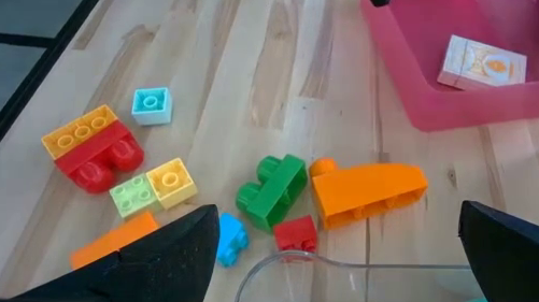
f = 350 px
<question>what sideways move puts the gripper in line with the green plastic block near (265, 199)? Reply in plain English.</question>
<answer>For the fingers to line up with the green plastic block near (265, 199), the hand should shift 52 millimetres left.</answer>
<question>Report the depth value at the green plastic block near (265, 199). Reply in plain English.</question>
<answer>The distance from the camera to the green plastic block near (265, 199) comes out to 288 millimetres.</answer>
<question>Measure the sideways offset of the small red plastic block near (112, 151) from the jaws. Reply in plain English.</question>
<answer>Laterally, the small red plastic block near (112, 151) lies away from the gripper tips by 193 millimetres left.</answer>
<question>From the wrist camera, does the orange block near (360, 191) show up left or right of the gripper? Reply in plain English.</question>
<answer>Relative to my fingers, the orange block near (360, 191) is on my right.</answer>
<question>How far ahead of your fingertips is the small red plastic block near (112, 151), counting only the way the gripper faces? Reply in plain English.</question>
<answer>Along the gripper's pointing direction, the small red plastic block near (112, 151) lies ahead of the fingertips by 202 millimetres.</answer>
